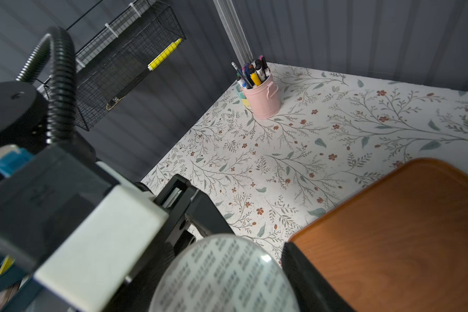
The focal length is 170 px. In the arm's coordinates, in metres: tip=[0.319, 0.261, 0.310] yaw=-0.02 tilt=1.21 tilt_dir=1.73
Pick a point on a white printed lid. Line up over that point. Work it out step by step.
White printed lid: at (223, 275)
Where the gripper would land: (231, 252)
Error right in the image ≈ 0.007 m (as if seen from straight overhead; perspective puts the point's pixel left of the landing spot)
Error up in the image ≈ -0.013 m
Image right, in the arm's axes = (cos(yaw), sin(yaw)) = (cos(-0.02), sin(-0.02)) = (1.000, -0.020)
Image up, in the arm's axes = (-sin(yaw), cos(yaw)) = (0.020, 1.000)
Move = error right * image right + error up * image up = 0.007 * (1.000, -0.020) + (-0.013) * (0.020, 1.000) = (0.007, -0.013) m
New position = tip + move = (0.319, 0.261) + (0.007, -0.013) = (0.326, 0.248) m
Length of the move = sqrt(0.007^2 + (-0.013)^2) = 0.015 m
Lined up to begin with (within 0.02 m)? 0.015 < 0.02, so yes
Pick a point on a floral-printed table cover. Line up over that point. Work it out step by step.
Floral-printed table cover: at (277, 169)
Where the gripper would land: (231, 252)
Error right in the image ≈ -0.008 m (as if seen from straight overhead; perspective puts the point's pixel right of the landing spot)
Error up in the image ≈ 0.237 m
Image right, in the arm's axes = (cos(yaw), sin(yaw)) = (cos(-0.02), sin(-0.02)) = (1.000, -0.020)
Image up, in the arm's axes = (-sin(yaw), cos(yaw)) = (0.020, 1.000)
Move = error right * image right + error up * image up = -0.008 * (1.000, -0.020) + 0.237 * (0.020, 1.000) = (-0.003, 0.237) m
New position = tip + move = (0.319, 0.261) + (-0.003, 0.237) = (0.316, 0.498) m
Length of the move = sqrt((-0.003)^2 + 0.237^2) = 0.237 m
Lined up to begin with (within 0.02 m)? 0.237 >= 0.02, so no
